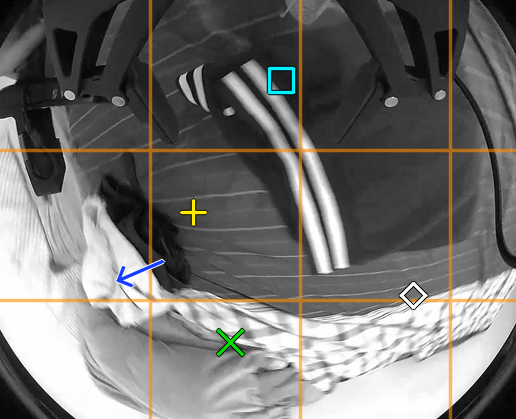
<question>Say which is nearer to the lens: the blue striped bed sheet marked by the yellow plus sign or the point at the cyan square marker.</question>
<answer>The point at the cyan square marker</answer>
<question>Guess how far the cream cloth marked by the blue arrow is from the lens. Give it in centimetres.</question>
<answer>Approx. 29.9 cm</answer>
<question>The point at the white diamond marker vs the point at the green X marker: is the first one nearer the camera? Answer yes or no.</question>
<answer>Yes</answer>
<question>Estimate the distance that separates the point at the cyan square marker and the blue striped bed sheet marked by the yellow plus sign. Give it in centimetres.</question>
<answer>Approx. 24.2 cm</answer>
